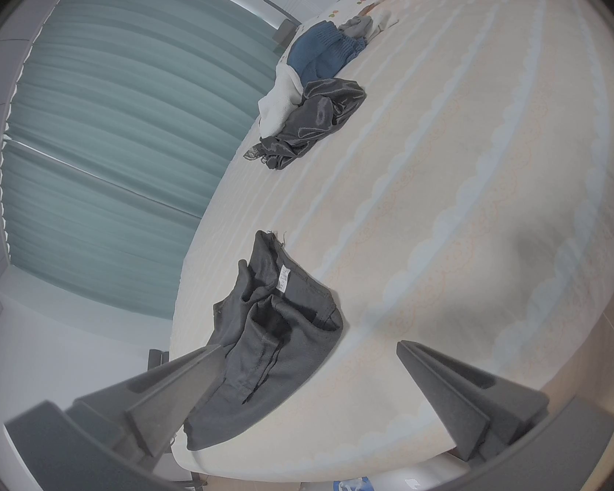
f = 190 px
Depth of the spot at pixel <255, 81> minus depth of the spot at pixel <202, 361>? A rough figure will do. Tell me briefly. It's 1118 mm farther away.
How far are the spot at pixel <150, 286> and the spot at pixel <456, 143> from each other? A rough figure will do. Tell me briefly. Around 2650 mm, point to point.
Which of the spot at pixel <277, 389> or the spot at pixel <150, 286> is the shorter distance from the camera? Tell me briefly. The spot at pixel <277, 389>, it seems.
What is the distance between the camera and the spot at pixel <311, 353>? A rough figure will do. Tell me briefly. About 153 mm from the camera.
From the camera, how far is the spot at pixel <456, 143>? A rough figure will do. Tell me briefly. It's roughly 121 mm from the lens.
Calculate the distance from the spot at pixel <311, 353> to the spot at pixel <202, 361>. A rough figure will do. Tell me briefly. The distance is about 109 mm.
